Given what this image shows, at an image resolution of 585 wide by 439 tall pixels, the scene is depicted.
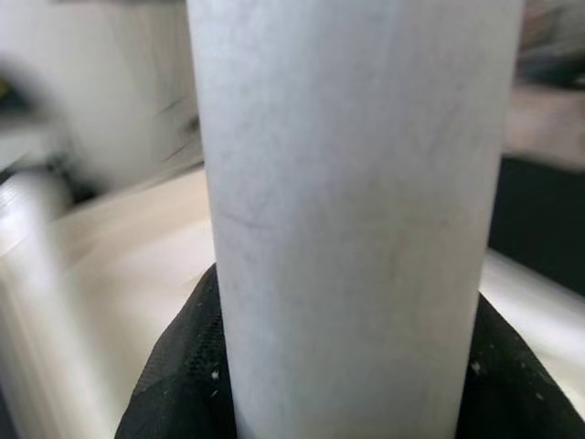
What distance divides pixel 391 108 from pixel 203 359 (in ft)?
0.160

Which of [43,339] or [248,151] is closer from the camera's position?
[248,151]

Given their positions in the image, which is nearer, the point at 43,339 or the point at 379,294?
the point at 379,294

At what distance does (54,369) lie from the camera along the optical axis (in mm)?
214

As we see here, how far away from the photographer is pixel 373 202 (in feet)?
0.180

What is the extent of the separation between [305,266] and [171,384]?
0.028m

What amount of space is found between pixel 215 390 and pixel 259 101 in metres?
0.046

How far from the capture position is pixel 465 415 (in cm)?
6.1

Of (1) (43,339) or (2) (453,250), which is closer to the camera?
(2) (453,250)

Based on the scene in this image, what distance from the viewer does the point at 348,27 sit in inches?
2.00

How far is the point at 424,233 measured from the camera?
0.057 m

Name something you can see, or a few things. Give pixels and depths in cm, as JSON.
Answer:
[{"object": "leg", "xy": [347, 210], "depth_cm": 5.5}]

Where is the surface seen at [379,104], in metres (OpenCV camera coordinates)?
(0.012, -0.016, 0.053)

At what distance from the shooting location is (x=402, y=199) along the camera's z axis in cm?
5.5

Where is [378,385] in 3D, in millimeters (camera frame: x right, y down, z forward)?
(14, 27, 58)

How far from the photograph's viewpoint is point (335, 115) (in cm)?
5.3

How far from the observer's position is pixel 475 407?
0.061 meters
